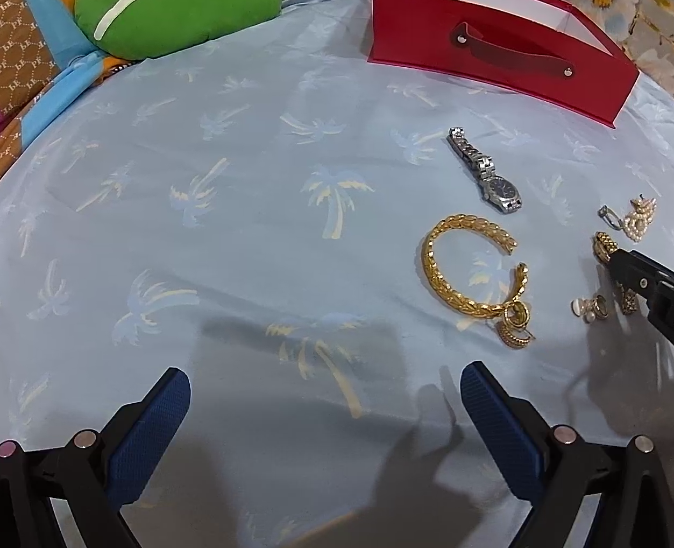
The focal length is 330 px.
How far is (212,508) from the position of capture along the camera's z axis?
10.0cm

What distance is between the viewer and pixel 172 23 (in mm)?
340

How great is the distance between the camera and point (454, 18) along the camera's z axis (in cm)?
24.5

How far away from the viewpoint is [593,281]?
0.16m

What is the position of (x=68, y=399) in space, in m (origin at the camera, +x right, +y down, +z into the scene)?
(-0.135, 0.065, 0.118)

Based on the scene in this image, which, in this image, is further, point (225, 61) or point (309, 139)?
point (225, 61)

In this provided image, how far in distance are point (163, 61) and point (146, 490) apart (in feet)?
1.63

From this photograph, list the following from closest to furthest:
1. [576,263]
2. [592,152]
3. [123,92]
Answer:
[576,263] → [592,152] → [123,92]

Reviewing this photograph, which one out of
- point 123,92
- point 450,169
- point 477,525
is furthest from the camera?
point 123,92

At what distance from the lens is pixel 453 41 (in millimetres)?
268

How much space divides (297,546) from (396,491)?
1.74 inches

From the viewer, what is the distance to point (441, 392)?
0.13 m

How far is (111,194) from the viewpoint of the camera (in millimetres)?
197

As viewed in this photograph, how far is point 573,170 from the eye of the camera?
21.6 centimetres

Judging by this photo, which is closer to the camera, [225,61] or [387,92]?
[387,92]

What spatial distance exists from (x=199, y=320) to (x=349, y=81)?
25.8 cm

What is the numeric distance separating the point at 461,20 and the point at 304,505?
0.40 m

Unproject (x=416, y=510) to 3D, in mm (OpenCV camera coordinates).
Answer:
(32, 91, 101)

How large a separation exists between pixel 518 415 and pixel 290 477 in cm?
8.5

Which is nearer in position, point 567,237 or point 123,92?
point 567,237

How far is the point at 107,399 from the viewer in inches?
4.77

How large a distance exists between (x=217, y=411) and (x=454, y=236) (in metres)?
0.15

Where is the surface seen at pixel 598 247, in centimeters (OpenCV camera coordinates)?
(16.9, -1.6, 16.4)
